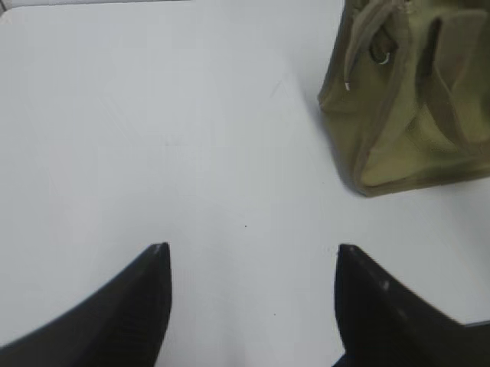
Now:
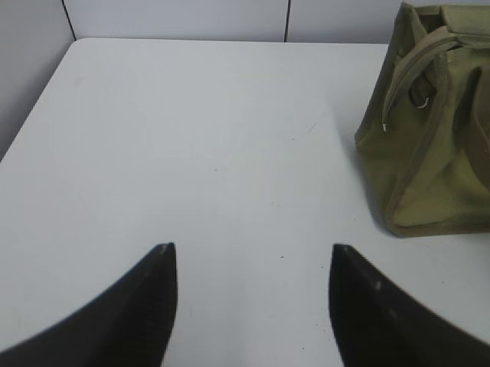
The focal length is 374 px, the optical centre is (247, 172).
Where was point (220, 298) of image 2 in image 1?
[194, 279]
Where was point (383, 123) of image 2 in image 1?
[346, 82]
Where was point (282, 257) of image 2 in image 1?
[253, 230]
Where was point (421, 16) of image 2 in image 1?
out of view
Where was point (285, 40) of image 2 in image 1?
out of view
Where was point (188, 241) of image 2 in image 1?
[155, 224]
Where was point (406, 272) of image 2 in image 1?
[376, 231]
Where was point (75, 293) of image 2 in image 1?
[38, 292]
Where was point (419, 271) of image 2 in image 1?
[389, 228]
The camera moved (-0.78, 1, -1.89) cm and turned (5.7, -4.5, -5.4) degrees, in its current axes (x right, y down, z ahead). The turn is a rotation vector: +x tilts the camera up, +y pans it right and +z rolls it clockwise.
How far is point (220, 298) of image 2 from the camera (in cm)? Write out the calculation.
In image 1: (194, 279)
Lens distortion: small
Without the rotation = (194, 279) rotated by (-5.7, 4.5, 5.4) degrees = (211, 315)
Parallax in y = 315 - 298 = 17 px
Pixels from centre = 315 - 172 = 143 px
Depth = (focal length · move down - pixels from centre · move ahead) / parallax = (374 · 1 - 143 · (-1.89)) / 17 = (374 - (-270.27)) / 17 = 644.27 / 17 = 37.9 cm
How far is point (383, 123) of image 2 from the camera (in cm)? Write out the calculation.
In image 1: (346, 82)
Lens distortion: small
Without the rotation = (346, 82) rotated by (-5.7, 4.5, 5.4) degrees = (383, 130)
Parallax in y = 130 - 123 = 7 px, too small to triangulate
Depth by eye ≈ 42.5 cm
